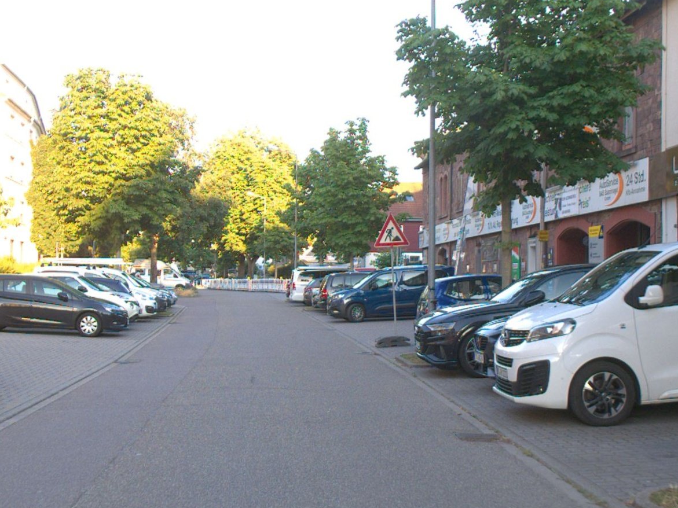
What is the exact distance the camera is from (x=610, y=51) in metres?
16.0

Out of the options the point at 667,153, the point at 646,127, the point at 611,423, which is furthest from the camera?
the point at 646,127

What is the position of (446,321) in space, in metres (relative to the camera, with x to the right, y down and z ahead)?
(1.74, 1.06, 15.27)

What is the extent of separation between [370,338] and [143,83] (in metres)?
17.6

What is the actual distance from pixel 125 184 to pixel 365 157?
463 inches

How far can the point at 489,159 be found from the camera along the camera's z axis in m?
17.3

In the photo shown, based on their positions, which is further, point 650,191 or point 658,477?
point 650,191

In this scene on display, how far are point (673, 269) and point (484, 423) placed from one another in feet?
10.7

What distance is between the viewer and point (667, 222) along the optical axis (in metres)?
22.4

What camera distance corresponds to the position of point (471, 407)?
11717 mm

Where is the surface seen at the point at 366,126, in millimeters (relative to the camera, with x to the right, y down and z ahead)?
(1267, -5540, 42841)

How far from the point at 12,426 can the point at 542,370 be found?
19.0ft

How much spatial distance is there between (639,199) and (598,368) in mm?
15088

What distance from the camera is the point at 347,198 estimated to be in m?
42.4

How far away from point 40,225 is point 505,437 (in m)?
61.4

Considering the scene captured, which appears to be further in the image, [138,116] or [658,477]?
[138,116]

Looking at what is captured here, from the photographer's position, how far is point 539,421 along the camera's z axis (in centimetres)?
1026

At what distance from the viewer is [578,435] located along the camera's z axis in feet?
30.4

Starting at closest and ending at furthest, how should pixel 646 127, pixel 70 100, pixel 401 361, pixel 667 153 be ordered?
pixel 401 361 → pixel 667 153 → pixel 646 127 → pixel 70 100

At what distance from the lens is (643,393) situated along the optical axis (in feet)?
33.4

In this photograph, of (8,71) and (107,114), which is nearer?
(107,114)

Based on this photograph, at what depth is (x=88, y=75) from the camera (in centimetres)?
3727

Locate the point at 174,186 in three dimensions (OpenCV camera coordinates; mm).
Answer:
(-6727, -2657, 38083)
